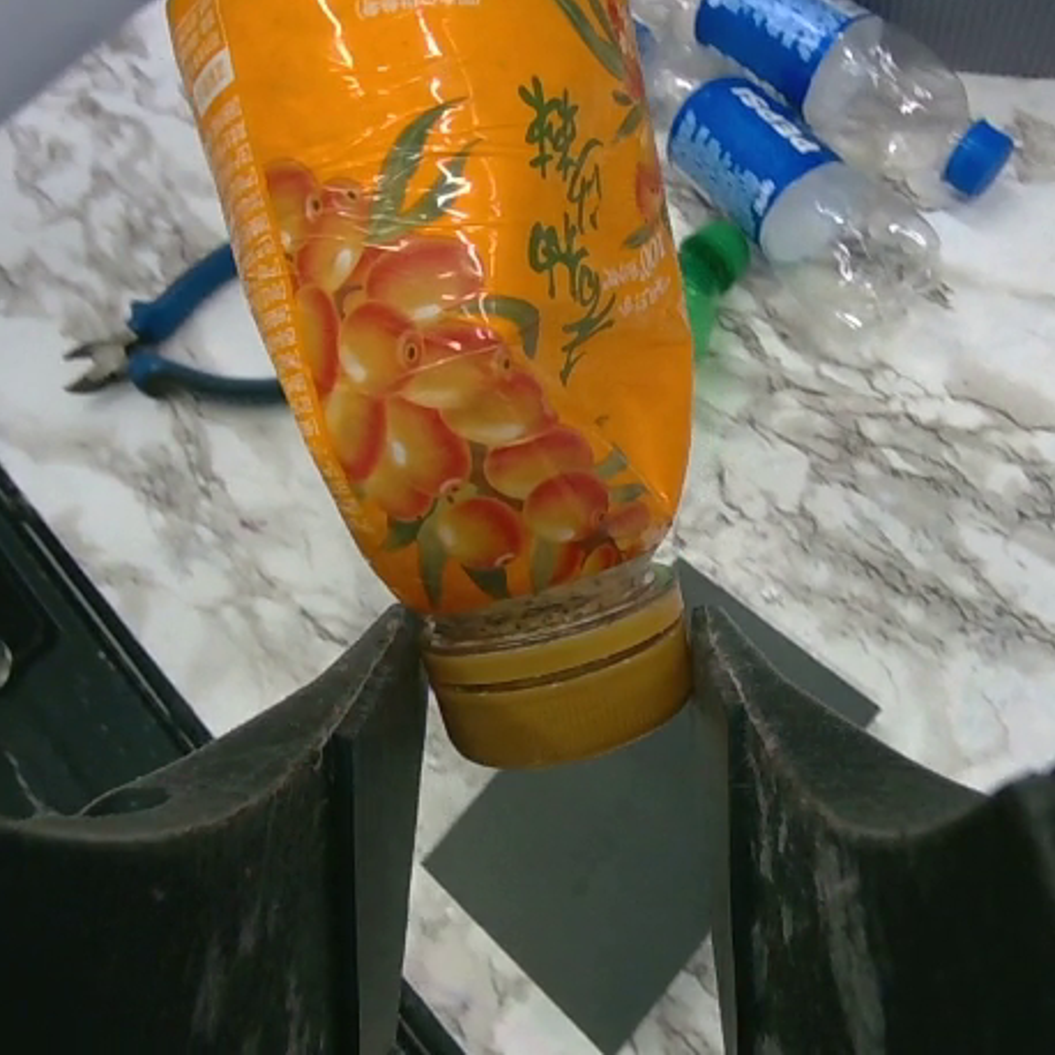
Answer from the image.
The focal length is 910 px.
1. If the arm swaps the places of the orange bottle at pixel (427, 134) and the green bottle at pixel (715, 254), which way does the green bottle at pixel (715, 254) travel in the image, right or left?
left
2. If the orange bottle at pixel (427, 134) tows the green bottle at pixel (715, 254) behind it, which way is the pair heading in the image, left or right?
left
